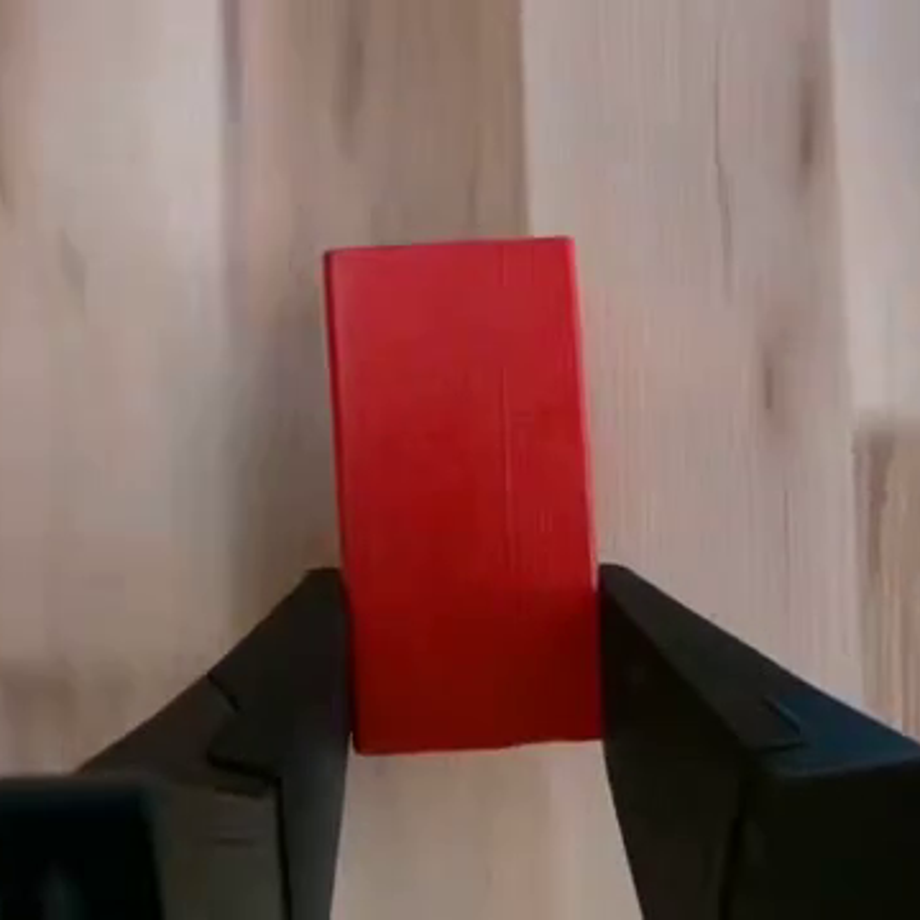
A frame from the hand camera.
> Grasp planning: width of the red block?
0.028m
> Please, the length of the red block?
0.059m
